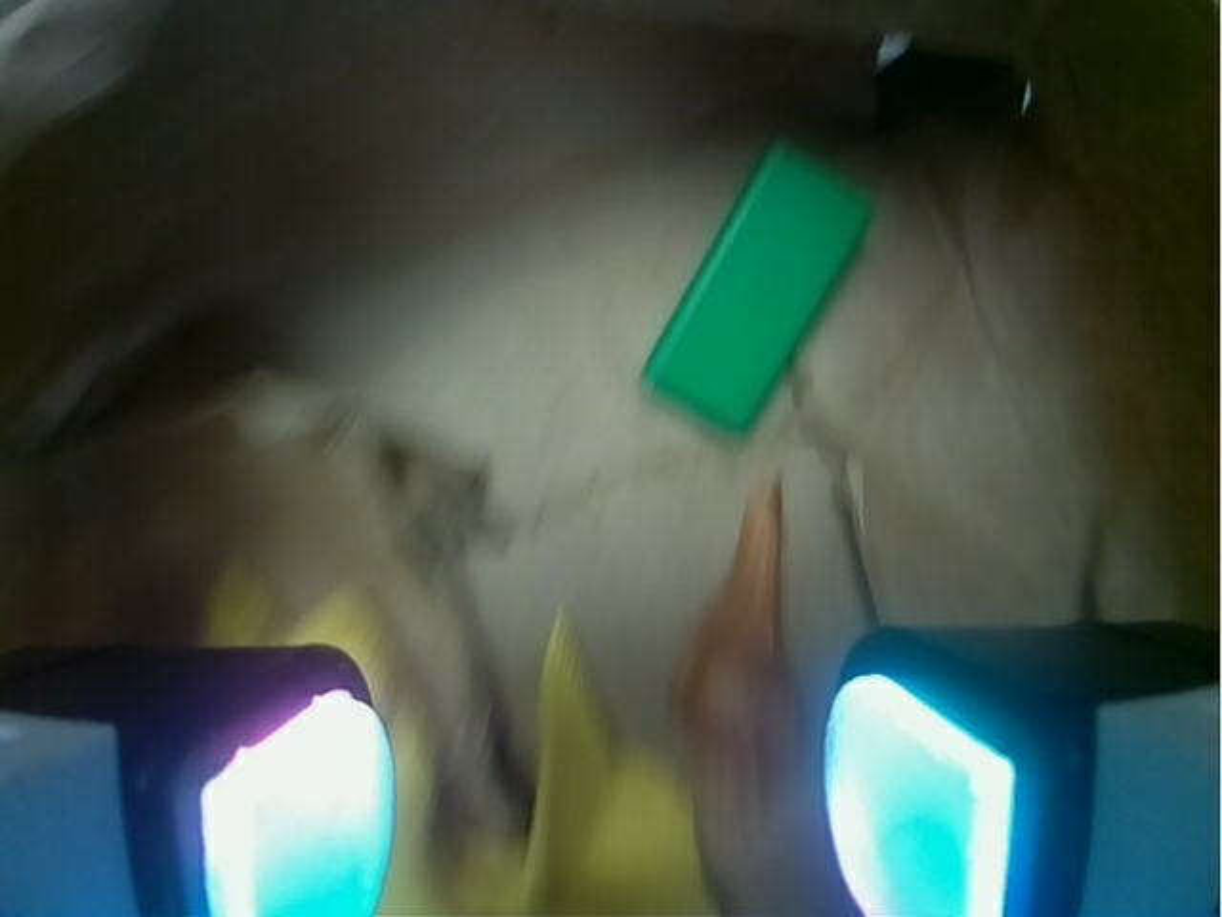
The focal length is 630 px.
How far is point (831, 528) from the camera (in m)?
0.162
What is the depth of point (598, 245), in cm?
16.5
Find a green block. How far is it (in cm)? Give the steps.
Position in the image: (760, 289)
Endpoints: (686, 411), (830, 172)
Size in pixels = √((830 − 686)² + (411 − 172)²) = 279 px
Physical size ≈ 7.1 cm
Depth = focal length × physical size ÷ size in pixels = 630 × 7.1 ÷ 279 = 16.0 cm
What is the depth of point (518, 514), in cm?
16.3
